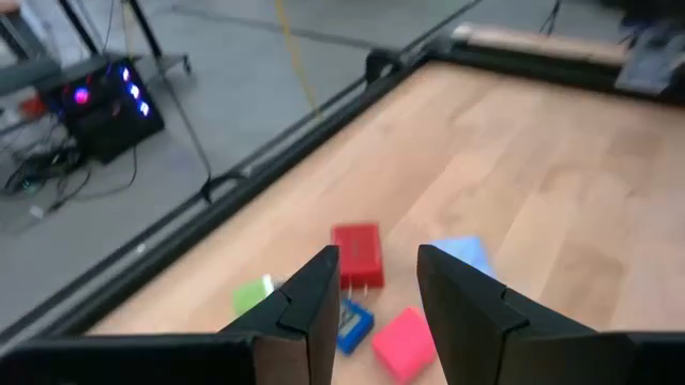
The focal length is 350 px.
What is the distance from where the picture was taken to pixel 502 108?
1.585 feet

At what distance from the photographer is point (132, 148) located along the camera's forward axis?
2177 mm

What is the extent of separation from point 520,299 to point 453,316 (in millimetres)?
16

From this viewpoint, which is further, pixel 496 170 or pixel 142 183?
pixel 142 183

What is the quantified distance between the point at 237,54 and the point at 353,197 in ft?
10.359

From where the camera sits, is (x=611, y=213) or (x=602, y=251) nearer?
(x=602, y=251)

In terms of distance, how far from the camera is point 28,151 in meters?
2.141

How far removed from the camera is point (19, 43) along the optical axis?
212.2 cm

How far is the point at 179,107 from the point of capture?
2484 mm

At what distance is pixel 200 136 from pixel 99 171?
0.607 metres

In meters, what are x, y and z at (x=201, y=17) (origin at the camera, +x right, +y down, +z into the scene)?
(-1.672, -2.084, 4.002)

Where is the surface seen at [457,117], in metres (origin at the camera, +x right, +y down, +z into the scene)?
(0.155, -0.110, 0.479)

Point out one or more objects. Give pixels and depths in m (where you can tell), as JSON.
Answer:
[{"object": "light blue block", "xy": [461, 253]}, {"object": "red block", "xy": [359, 255], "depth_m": 0.302}, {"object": "pink block", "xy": [404, 342], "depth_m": 0.238}, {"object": "green block", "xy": [254, 294]}]

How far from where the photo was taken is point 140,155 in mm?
2093

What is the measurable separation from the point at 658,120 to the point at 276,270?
0.489 metres

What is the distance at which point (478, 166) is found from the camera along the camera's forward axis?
0.404 metres

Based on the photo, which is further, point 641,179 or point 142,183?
point 142,183

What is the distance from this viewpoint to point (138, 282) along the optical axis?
1.093ft
